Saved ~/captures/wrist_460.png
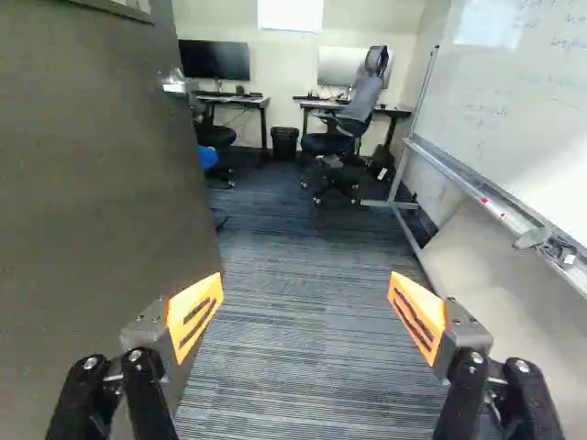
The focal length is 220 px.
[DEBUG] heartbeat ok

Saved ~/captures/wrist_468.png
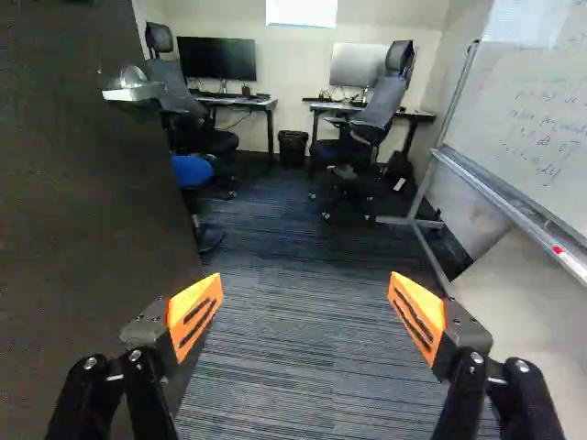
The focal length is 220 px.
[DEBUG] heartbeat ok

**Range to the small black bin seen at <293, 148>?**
~2.71 metres

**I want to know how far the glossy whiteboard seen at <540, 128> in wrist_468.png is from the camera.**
~0.74 metres

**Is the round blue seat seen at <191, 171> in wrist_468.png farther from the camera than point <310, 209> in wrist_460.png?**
no

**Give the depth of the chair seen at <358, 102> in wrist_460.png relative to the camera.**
~1.93 metres

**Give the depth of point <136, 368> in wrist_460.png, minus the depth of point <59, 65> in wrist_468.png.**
-0.24 metres

